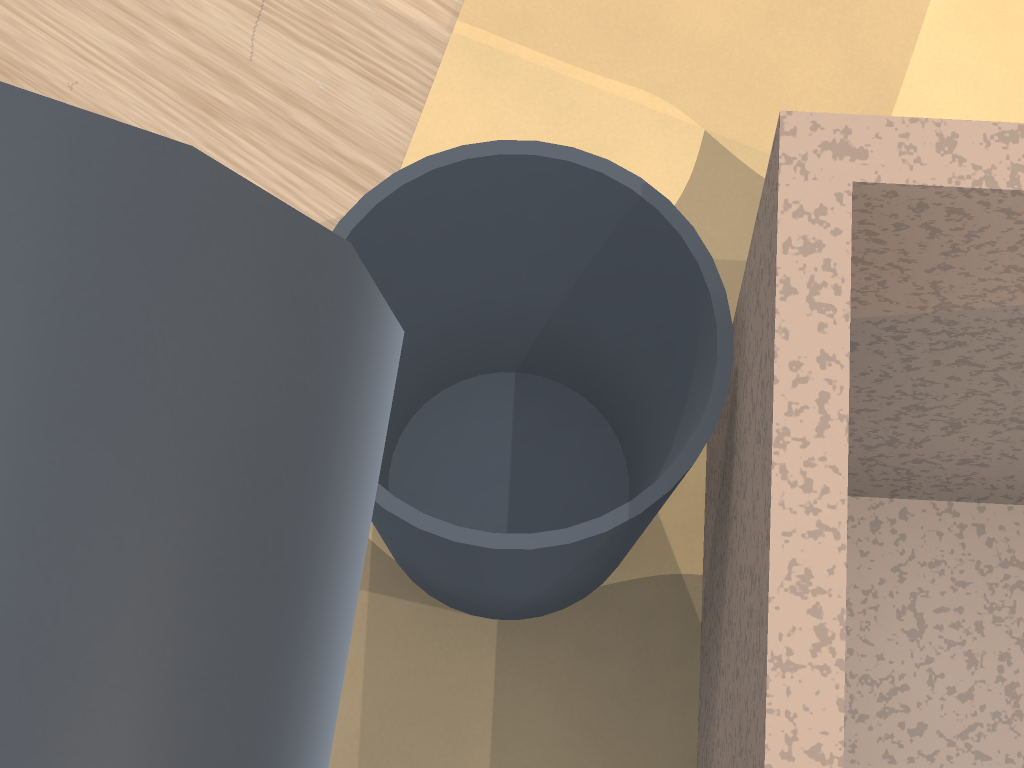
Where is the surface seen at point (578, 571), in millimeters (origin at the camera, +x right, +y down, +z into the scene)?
(13, 37, 629)

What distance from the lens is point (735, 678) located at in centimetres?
56.8

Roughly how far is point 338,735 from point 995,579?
143 millimetres

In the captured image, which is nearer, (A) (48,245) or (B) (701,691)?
(A) (48,245)

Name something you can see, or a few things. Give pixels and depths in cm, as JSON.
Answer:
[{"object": "cup", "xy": [536, 368], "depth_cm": 69.0}]

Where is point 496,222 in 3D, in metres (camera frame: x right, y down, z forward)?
(-0.003, -0.032, 0.636)

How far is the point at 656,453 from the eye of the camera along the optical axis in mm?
655

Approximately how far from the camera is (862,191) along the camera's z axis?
0.532m

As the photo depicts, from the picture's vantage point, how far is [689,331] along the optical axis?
2.041 ft

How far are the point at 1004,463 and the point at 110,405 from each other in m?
0.405

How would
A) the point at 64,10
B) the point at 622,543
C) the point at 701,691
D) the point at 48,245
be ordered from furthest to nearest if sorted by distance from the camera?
the point at 64,10 → the point at 701,691 → the point at 622,543 → the point at 48,245

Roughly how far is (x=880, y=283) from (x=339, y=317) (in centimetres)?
27.9

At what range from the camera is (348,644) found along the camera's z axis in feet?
1.030

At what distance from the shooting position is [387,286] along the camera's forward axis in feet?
2.089

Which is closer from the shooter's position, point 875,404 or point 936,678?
point 875,404

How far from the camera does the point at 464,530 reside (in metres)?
0.588

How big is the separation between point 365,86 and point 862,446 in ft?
0.483

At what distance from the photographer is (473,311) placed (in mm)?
666
